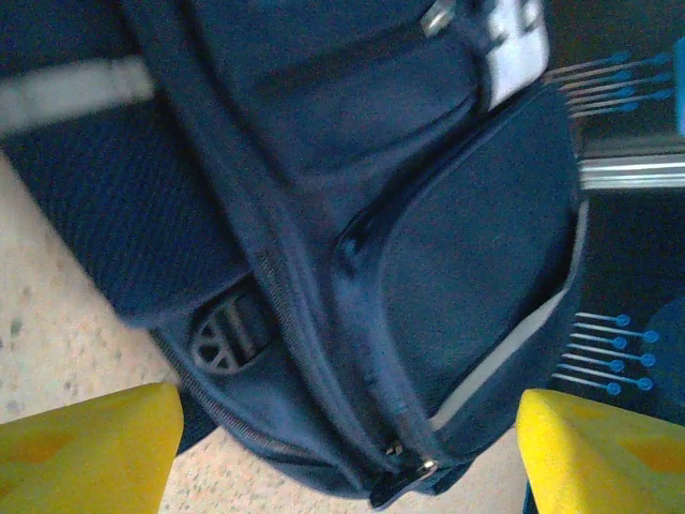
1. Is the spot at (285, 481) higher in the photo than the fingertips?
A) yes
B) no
B
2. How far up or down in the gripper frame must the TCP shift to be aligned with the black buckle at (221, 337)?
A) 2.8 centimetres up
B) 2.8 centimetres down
B
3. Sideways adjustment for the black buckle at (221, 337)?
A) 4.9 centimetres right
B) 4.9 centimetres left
B
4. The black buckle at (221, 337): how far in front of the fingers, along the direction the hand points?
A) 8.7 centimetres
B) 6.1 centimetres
B
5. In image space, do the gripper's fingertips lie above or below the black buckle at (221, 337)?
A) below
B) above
A
